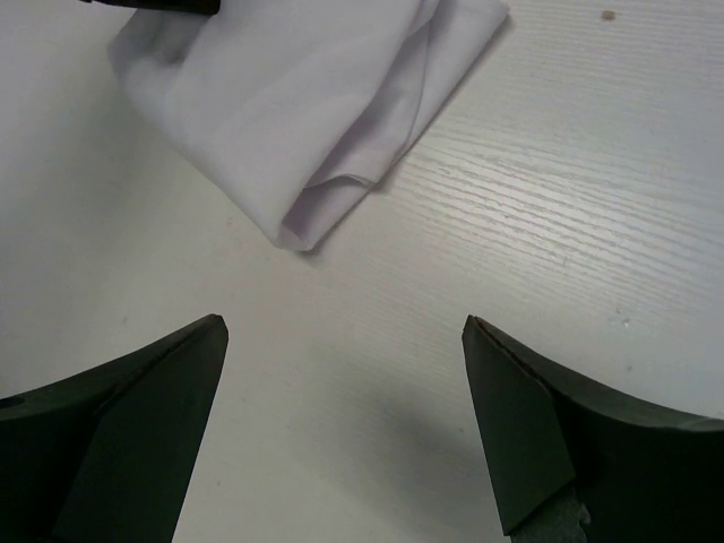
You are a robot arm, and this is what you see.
[request] how far away is pixel (440, 436) from the camera in this shot
I need it in mm. Leave out the unit.
[reply] 248
[request] Distance of pixel (220, 49) from the lens? I need it in mm. Leave out the unit.
[reply] 284
[request] Guess how far pixel (321, 39) is from the lens. I need it in mm. Leave out the unit.
[reply] 244
